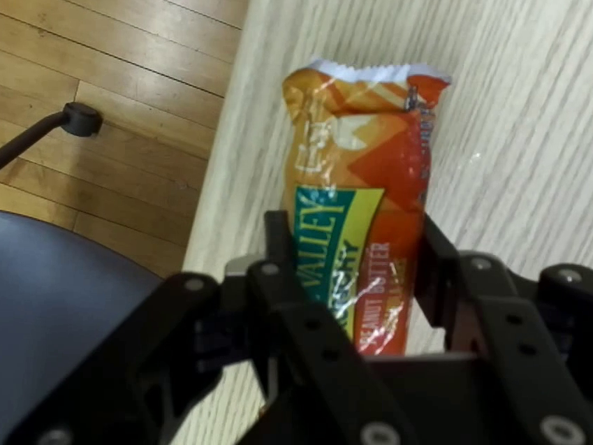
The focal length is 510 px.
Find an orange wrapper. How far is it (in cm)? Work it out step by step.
Pixel: (361, 110)
Edges: (285, 191), (423, 214)
Size in pixels = sqrt((423 - 285)**2 + (214 - 191)**2) = 140 px
Actual size ~ 4.0 cm
Depth = focal length * actual size / size in pixels = 510 * 4.0 / 140 = 14.6 cm
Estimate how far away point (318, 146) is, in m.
0.14
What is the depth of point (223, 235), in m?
0.19
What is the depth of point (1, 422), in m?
0.53
